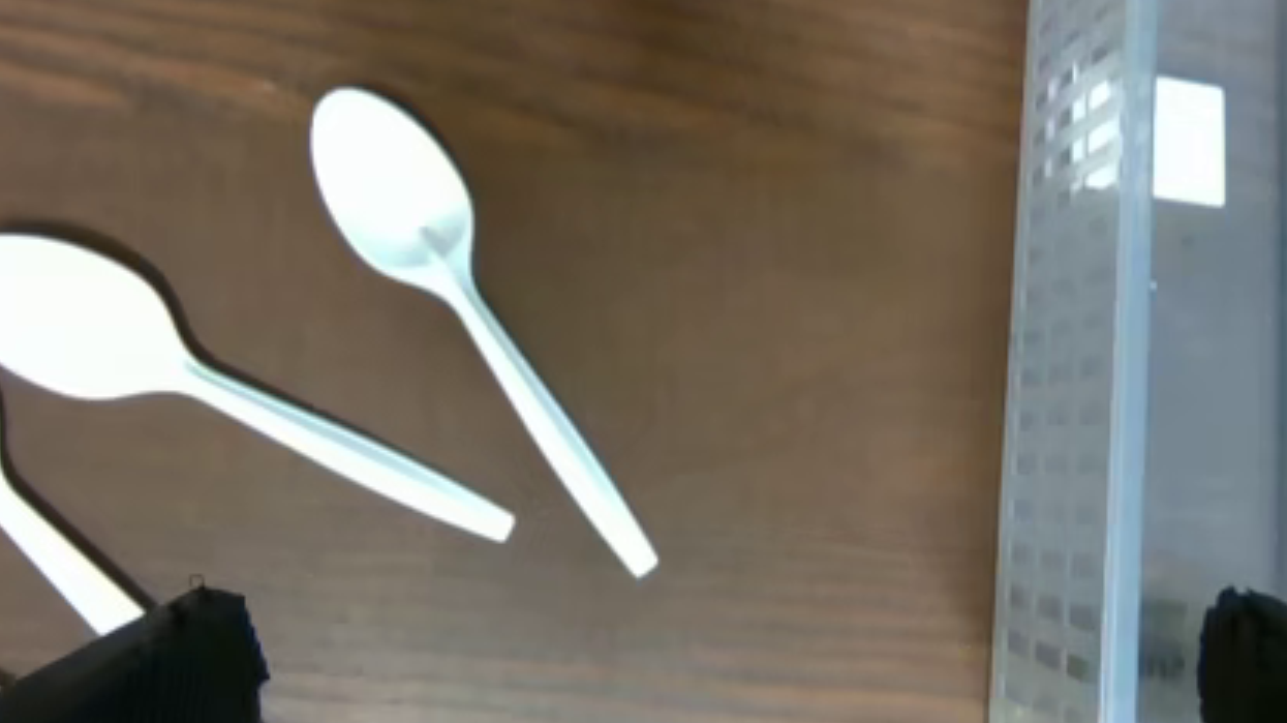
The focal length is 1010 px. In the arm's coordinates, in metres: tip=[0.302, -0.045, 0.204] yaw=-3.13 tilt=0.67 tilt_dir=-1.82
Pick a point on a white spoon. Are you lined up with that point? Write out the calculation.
White spoon: pixel (389, 181)
Going straight down, the gripper lands at: (566, 534)
Offset right in the image ≈ -0.057 m
Offset up in the image ≈ 0.104 m
Image right, in the arm's axes = (cos(yaw), sin(yaw)) = (cos(-3.13), sin(-3.13)) = (-1.000, -0.012)
Image up, in the arm's axes = (-sin(yaw), cos(yaw)) = (0.012, -1.000)
Move = offset right × image right + offset up × image up = -0.057 × (-1.000, -0.012) + 0.104 × (0.012, -1.000) = (0.058, -0.103) m
Goal = tip + move = (0.302, -0.045) + (0.058, -0.103) = (0.360, -0.148) m
Distance to move = √(0.058² + (-0.103)²) = 0.118 m
Lined up (within 0.02 m)? 0.118 ≥ 0.02, so no
